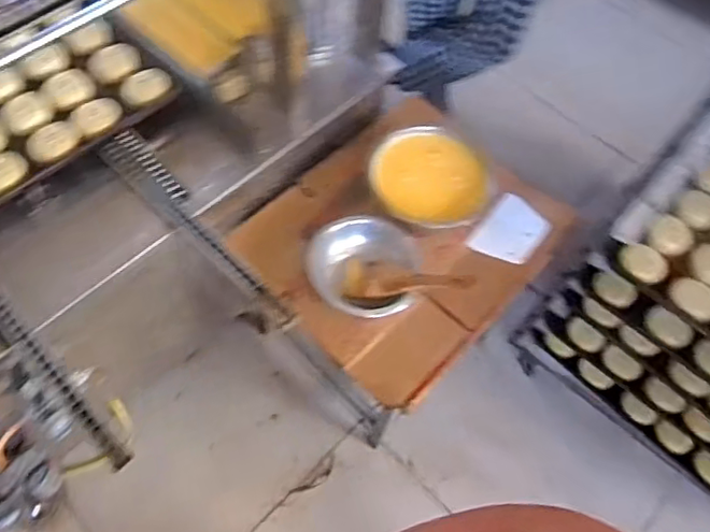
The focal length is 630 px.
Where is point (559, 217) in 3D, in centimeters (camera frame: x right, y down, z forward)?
(39.0, -9.9, 126.6)

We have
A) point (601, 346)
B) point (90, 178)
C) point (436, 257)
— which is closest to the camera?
point (90, 178)

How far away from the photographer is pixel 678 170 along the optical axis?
1.000m

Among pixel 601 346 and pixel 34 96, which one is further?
pixel 601 346

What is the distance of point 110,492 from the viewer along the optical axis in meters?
1.351

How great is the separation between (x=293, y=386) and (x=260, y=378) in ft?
0.259

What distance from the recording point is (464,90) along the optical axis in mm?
2233

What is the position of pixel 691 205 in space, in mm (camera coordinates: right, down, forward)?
(614, -117, 1227)

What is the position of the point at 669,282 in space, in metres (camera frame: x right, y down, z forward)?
(0.538, 0.023, 1.155)

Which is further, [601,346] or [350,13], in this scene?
[601,346]

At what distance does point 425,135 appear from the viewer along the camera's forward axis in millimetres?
1172

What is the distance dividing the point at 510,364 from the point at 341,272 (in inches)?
29.77

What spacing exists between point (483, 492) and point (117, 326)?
902 mm

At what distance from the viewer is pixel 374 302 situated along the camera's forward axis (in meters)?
1.061

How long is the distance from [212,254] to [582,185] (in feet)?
4.696

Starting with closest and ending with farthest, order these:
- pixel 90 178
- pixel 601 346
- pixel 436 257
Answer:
pixel 90 178
pixel 436 257
pixel 601 346

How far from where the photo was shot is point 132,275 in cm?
143.9

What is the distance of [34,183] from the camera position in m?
0.967

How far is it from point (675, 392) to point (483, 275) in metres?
0.469

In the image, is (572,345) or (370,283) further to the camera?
(572,345)

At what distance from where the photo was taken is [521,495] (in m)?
1.480

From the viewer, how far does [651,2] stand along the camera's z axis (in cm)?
249.0

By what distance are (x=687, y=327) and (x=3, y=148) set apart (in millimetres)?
1190
